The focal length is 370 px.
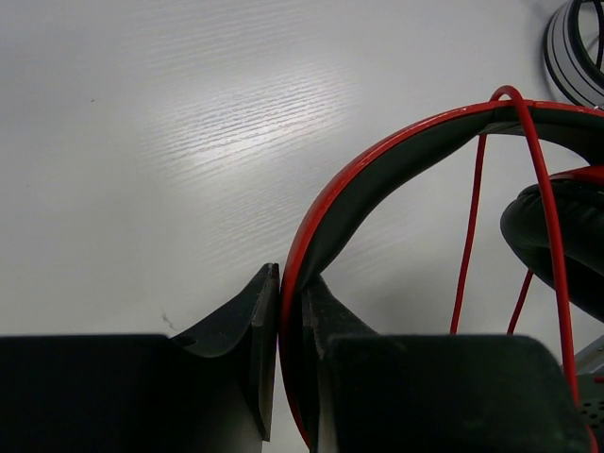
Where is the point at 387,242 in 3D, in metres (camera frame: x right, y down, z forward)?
(0.064, 0.008, 0.288)

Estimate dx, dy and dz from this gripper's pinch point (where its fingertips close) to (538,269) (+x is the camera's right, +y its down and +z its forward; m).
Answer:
(0.108, 0.000, 0.010)

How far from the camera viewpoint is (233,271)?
0.253 metres

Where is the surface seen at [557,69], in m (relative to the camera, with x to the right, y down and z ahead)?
(0.231, -0.148, 0.334)

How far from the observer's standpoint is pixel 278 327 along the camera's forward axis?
113 mm

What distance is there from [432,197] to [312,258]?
0.696ft

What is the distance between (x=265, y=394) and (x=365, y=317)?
202 mm

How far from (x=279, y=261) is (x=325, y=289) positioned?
15.3 cm

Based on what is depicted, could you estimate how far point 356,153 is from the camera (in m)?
0.284

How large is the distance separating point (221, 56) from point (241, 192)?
98mm

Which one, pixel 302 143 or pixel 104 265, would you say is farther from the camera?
pixel 302 143

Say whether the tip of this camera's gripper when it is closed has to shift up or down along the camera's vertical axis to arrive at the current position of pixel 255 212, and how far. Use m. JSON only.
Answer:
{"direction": "up", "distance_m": 0.029}

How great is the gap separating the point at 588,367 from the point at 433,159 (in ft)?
1.129

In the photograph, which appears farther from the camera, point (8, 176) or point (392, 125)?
point (392, 125)

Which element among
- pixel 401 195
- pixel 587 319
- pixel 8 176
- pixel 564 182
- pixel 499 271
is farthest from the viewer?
pixel 587 319

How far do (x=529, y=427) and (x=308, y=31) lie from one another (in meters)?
0.302

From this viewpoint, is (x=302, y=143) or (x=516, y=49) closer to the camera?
(x=302, y=143)

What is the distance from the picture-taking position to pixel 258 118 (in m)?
0.264

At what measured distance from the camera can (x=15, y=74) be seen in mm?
222

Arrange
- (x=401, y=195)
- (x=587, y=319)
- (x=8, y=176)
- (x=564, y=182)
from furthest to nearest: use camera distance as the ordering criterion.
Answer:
1. (x=587, y=319)
2. (x=401, y=195)
3. (x=8, y=176)
4. (x=564, y=182)

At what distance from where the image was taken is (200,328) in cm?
8.2

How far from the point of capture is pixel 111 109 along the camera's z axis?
0.775 feet

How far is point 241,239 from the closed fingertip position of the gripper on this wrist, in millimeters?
113

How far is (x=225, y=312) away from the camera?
0.306 ft

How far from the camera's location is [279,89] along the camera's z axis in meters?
0.270

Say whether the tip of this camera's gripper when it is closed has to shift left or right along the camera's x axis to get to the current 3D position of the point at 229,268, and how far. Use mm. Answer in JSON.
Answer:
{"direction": "left", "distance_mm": 45}

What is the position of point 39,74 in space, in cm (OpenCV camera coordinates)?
(-16.4, -9.7, 22.6)
